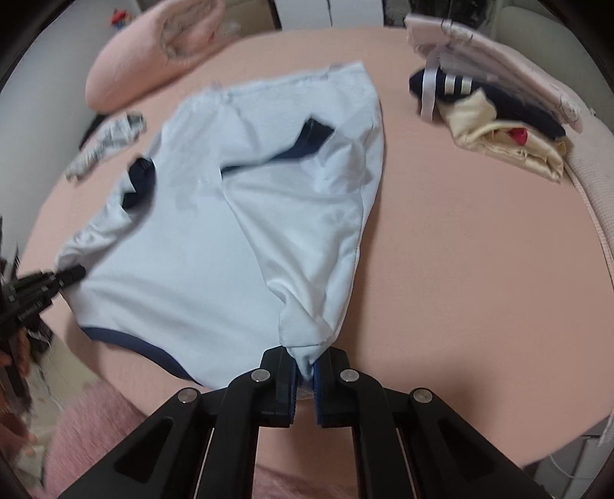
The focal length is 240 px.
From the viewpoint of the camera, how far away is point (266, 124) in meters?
0.222

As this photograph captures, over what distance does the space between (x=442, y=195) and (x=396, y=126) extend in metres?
0.105

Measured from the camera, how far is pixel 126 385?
14.2 centimetres

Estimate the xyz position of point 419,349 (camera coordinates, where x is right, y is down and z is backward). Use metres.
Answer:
(0.066, 0.049, -0.120)

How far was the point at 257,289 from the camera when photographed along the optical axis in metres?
0.148

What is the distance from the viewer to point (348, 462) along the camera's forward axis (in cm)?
9.8

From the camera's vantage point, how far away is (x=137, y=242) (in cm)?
18.8

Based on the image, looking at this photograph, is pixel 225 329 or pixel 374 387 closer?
pixel 374 387

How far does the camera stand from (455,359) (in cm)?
11.1

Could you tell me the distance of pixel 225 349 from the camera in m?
0.135

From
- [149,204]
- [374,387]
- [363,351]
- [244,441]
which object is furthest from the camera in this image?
[149,204]

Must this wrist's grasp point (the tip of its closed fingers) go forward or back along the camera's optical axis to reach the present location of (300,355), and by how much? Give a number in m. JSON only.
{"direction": "back", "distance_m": 0.041}

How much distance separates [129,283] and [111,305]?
1.22 inches

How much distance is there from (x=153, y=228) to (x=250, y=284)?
0.125 metres

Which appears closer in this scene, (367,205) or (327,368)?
(327,368)

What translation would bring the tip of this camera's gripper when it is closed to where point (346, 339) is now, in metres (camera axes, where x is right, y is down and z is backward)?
(0.024, 0.008, -0.007)

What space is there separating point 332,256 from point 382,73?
0.363 meters

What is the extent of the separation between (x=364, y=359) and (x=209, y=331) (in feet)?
0.323

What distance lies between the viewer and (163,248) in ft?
0.582

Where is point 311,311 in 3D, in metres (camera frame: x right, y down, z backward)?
(0.003, 0.020, -0.103)

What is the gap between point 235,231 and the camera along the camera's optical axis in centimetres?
17.1

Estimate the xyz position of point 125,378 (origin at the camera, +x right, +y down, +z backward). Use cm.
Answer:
(-15.3, 9.6, -14.2)

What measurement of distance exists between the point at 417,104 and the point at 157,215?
0.328 meters

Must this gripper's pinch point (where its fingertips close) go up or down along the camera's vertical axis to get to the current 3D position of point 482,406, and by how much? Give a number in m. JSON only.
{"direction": "down", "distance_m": 0.050}

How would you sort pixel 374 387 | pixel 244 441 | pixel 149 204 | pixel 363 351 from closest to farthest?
pixel 244 441, pixel 374 387, pixel 363 351, pixel 149 204

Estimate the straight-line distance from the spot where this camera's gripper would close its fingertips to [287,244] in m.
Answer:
0.049

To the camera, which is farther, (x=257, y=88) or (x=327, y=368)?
(x=257, y=88)
